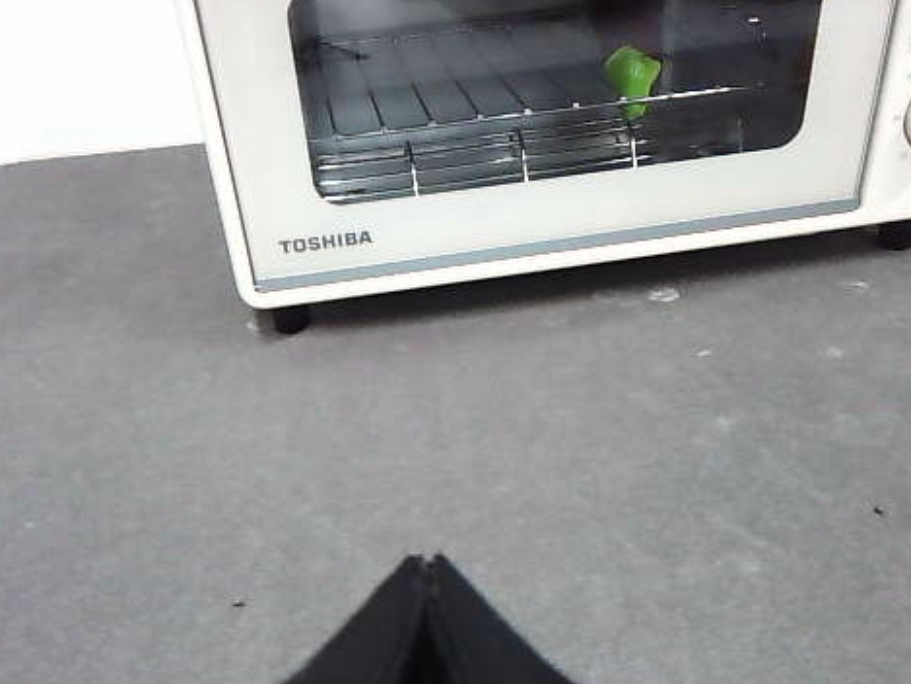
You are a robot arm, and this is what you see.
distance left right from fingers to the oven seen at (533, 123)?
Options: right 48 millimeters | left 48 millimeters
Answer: right 48 millimeters
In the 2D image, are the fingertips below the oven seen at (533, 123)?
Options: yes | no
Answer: yes
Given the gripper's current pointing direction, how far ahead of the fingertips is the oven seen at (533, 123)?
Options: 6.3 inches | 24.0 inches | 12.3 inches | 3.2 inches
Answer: 12.3 inches
